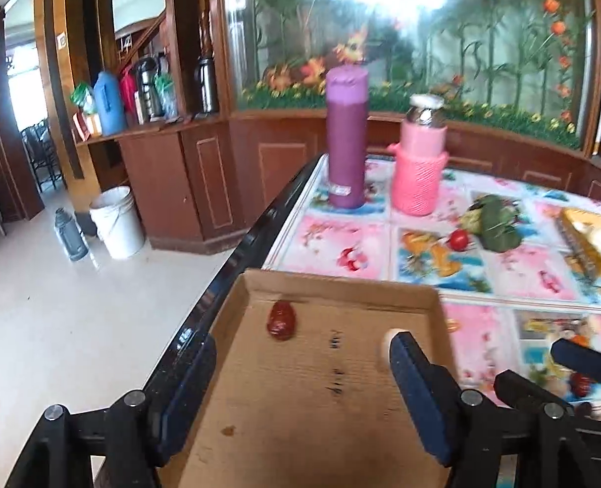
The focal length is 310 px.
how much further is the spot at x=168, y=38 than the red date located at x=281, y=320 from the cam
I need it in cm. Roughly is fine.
85
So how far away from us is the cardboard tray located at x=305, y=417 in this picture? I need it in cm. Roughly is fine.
22
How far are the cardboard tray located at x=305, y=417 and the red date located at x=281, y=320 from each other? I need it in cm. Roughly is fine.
9
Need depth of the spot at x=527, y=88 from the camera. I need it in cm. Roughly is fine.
98
